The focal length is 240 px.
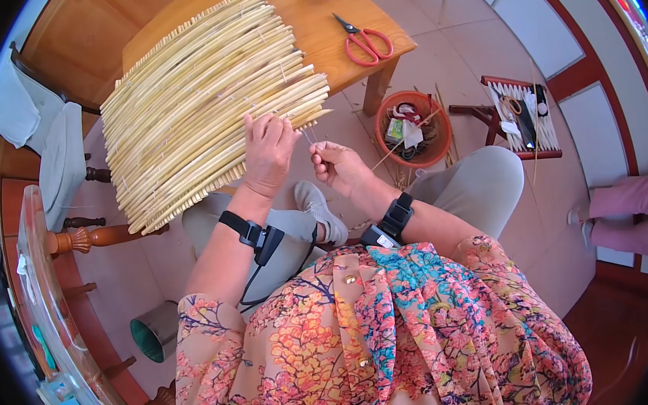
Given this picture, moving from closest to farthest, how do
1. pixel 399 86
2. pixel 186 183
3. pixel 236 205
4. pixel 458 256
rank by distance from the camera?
1. pixel 458 256
2. pixel 236 205
3. pixel 186 183
4. pixel 399 86

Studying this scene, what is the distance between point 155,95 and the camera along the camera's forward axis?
1.252 ft

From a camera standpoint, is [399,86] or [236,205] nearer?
[236,205]

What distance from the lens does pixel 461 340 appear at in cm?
14.3

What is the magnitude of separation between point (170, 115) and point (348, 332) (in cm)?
48.3

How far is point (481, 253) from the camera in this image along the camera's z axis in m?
0.264

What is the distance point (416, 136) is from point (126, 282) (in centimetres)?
157.9

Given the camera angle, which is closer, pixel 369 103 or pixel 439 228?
pixel 439 228

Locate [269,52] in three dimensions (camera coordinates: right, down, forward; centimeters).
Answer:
(-10.5, -28.0, 36.7)

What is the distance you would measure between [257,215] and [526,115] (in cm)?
81.7

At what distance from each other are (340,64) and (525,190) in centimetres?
95.1

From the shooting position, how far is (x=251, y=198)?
350 mm

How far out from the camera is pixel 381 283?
8.47 inches

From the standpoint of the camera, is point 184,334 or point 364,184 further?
point 364,184

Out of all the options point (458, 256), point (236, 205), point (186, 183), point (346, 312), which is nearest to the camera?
point (346, 312)

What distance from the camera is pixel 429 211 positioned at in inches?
12.96

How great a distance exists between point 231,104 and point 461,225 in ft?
1.405

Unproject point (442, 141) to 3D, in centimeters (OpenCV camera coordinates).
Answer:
(41.7, -21.2, 73.6)

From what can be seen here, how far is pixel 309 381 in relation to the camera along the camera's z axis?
163 millimetres

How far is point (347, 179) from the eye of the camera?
1.256 feet

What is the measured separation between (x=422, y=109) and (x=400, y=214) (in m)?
0.594

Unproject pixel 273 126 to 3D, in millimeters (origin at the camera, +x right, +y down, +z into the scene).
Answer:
(-74, -109, 324)

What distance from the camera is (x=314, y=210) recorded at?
0.739 metres
